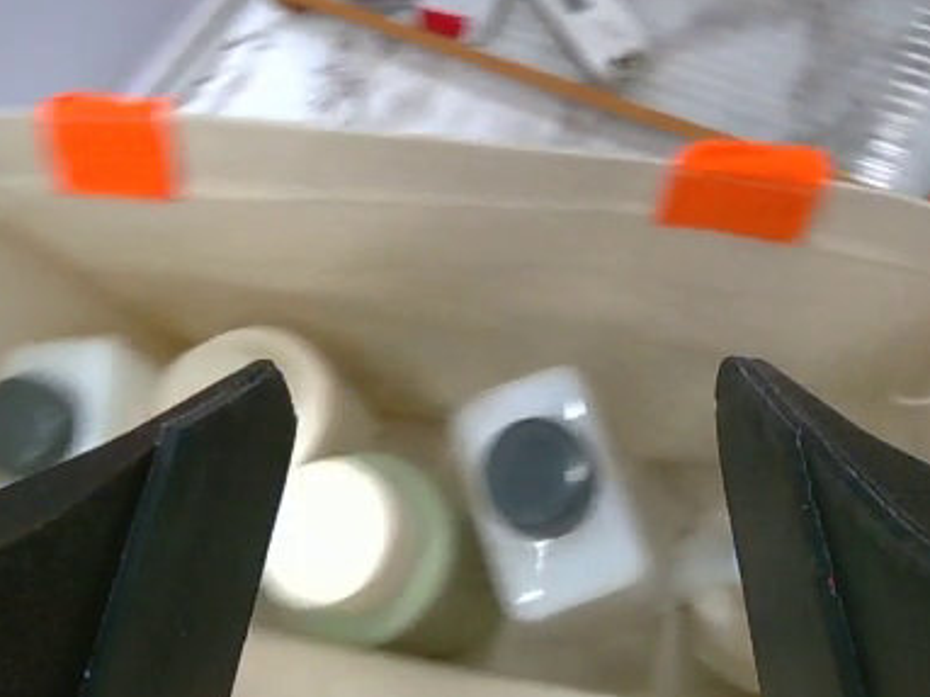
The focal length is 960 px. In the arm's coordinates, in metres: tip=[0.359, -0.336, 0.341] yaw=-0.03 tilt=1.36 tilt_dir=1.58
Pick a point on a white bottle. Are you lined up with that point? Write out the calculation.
White bottle: pixel (557, 525)
Spot straight below the gripper: (604, 564)
Offset right in the image ≈ -0.013 m
Offset up in the image ≈ 0.010 m
Image right, in the arm's axes = (cos(yaw), sin(yaw)) = (cos(-0.03), sin(-0.03)) = (1.000, -0.030)
Image up, in the arm's axes = (-sin(yaw), cos(yaw)) = (0.030, 1.000)
Move = offset right × image right + offset up × image up = -0.013 × (1.000, -0.030) + 0.010 × (0.030, 1.000) = (-0.013, 0.010) m
Goal = tip + move = (0.359, -0.336) + (-0.013, 0.010) = (0.346, -0.326) m
Distance to move = √((-0.013)² + 0.010²) = 0.016 m
Lined up (within 0.02 m)? 0.016 < 0.02, so yes
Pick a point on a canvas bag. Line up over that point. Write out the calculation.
Canvas bag: pixel (384, 241)
Spot straight below the gripper: (604, 564)
Offset right in the image ≈ -0.068 m
Offset up in the image ≈ 0.101 m
Image right, in the arm's axes = (cos(yaw), sin(yaw)) = (cos(-0.03), sin(-0.03)) = (1.000, -0.030)
Image up, in the arm's axes = (-sin(yaw), cos(yaw)) = (0.030, 1.000)
Move = offset right × image right + offset up × image up = -0.068 × (1.000, -0.030) + 0.101 × (0.030, 1.000) = (-0.065, 0.103) m
Goal = tip + move = (0.359, -0.336) + (-0.065, 0.103) = (0.294, -0.233) m
Distance to move = √((-0.065)² + 0.103²) = 0.122 m
Lined up to begin with (within 0.02 m)? 0.122 ≥ 0.02, so no
